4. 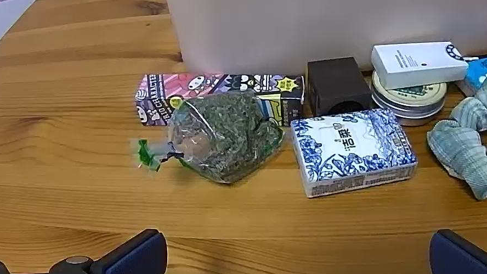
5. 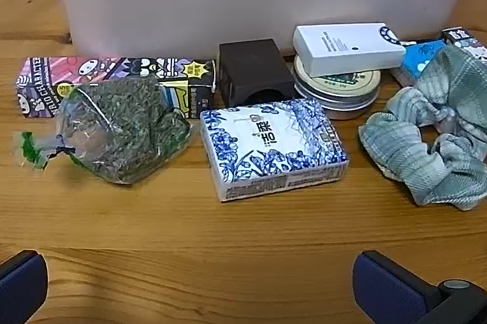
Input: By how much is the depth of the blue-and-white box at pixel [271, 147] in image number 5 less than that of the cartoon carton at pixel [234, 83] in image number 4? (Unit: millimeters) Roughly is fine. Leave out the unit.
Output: 41
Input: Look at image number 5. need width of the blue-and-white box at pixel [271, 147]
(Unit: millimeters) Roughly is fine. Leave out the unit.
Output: 65
